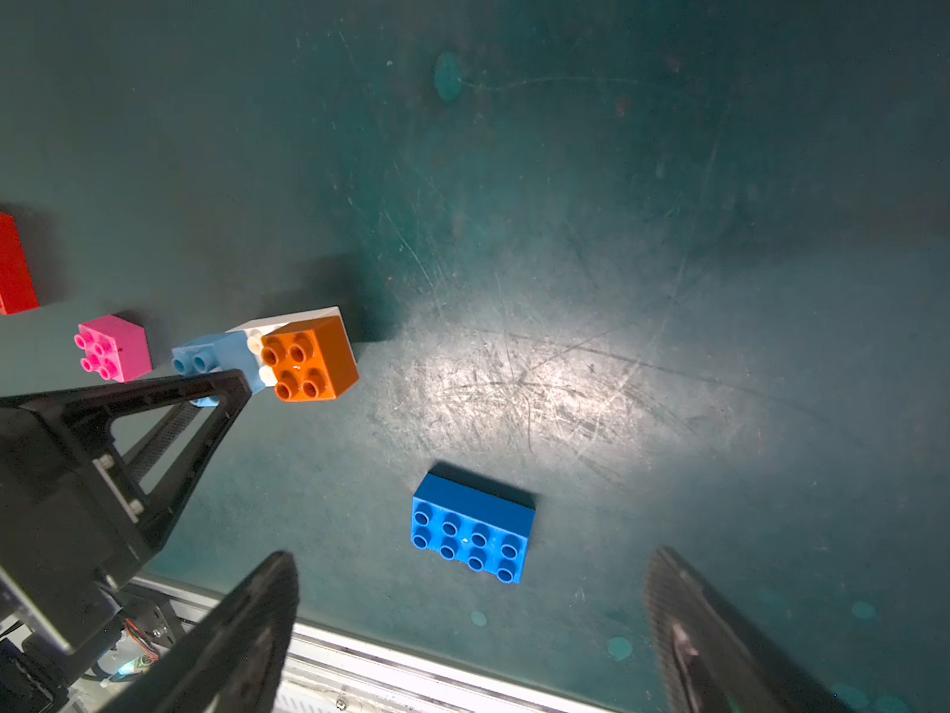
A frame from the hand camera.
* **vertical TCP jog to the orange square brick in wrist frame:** 0.01 m up
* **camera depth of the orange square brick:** 0.17 m
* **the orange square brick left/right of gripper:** left
